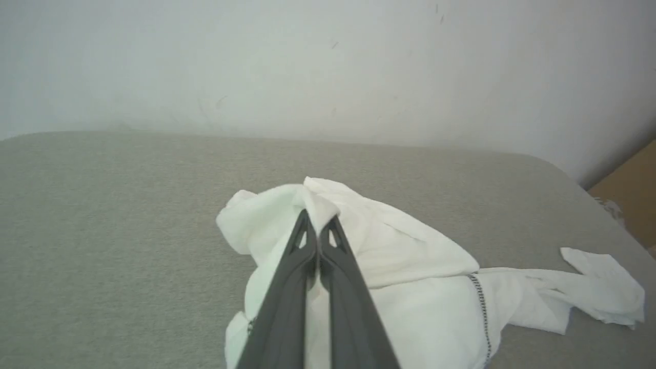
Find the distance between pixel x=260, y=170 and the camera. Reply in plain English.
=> Relative to the camera, pixel x=260, y=170 sits at a depth of 350 mm.
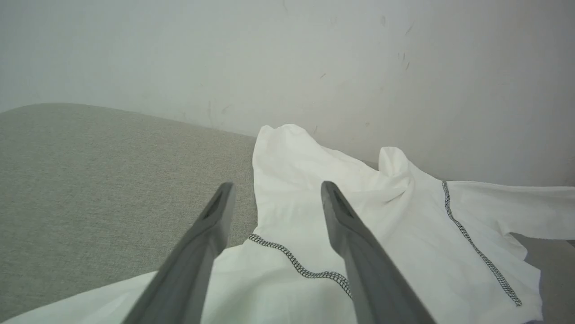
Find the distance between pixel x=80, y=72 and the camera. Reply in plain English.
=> Relative to the camera, pixel x=80, y=72 sits at a depth of 454 mm.
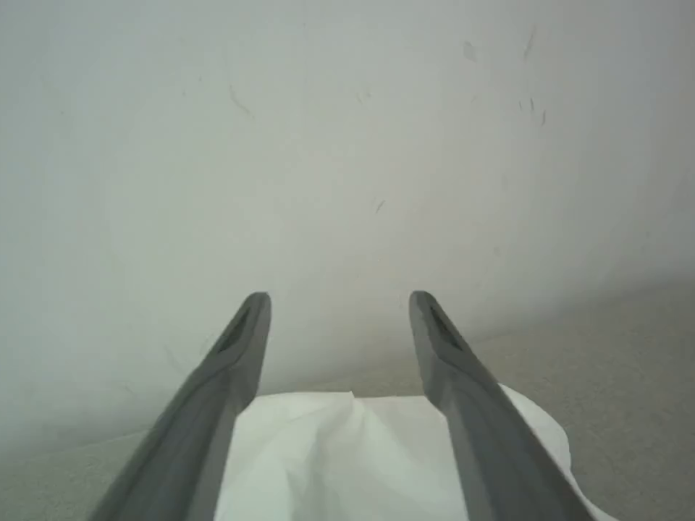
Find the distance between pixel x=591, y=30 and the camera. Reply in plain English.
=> Relative to the camera, pixel x=591, y=30 sits at a depth of 305 mm.
